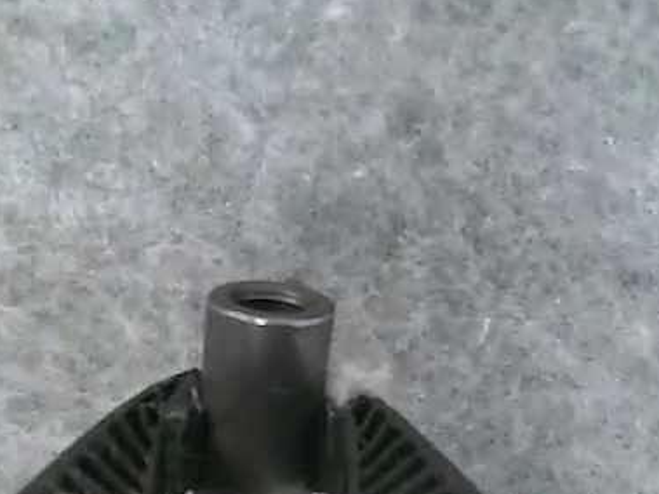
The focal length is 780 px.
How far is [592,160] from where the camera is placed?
154 millimetres

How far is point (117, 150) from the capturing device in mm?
141

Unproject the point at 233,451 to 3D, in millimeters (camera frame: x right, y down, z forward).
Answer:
(-15, 31, 118)

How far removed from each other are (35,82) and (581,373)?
115 millimetres

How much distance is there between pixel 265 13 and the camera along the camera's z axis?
14.6cm

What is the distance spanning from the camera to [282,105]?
0.14 metres

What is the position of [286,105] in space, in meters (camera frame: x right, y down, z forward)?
(-0.008, -0.026, 0.146)

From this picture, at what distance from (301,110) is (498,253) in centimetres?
4.6

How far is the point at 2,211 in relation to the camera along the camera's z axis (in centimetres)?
13.8

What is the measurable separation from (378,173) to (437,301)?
1.05 inches

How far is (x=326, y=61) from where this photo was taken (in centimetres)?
14.7

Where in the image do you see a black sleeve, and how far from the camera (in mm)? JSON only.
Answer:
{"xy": [265, 364], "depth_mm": 115}

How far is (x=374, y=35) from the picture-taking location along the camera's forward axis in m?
0.15

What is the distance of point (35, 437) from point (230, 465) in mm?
41

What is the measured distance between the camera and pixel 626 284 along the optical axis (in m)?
0.15
